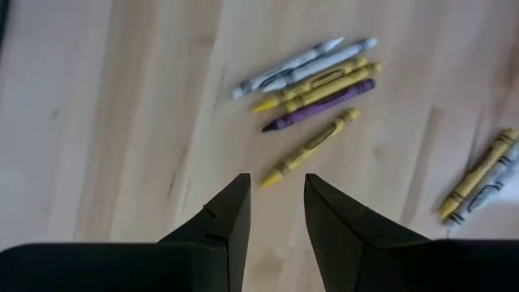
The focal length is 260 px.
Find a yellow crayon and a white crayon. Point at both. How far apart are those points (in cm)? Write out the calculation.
Yellow crayon: at (294, 159), depth ≈ 19.8 cm
White crayon: at (256, 82), depth ≈ 19.0 cm
Offset across the image ≈ 6.3 cm
Depth offset = 19.8 - 19.0 = 0.8 cm
Straight-line distance = sqrt(offset across the image^2 + depth offset^2) = sqrt(6.3^2 + 0.8^2) = 6.4 cm
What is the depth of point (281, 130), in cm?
19.9
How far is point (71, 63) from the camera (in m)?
0.182
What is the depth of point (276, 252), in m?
0.206
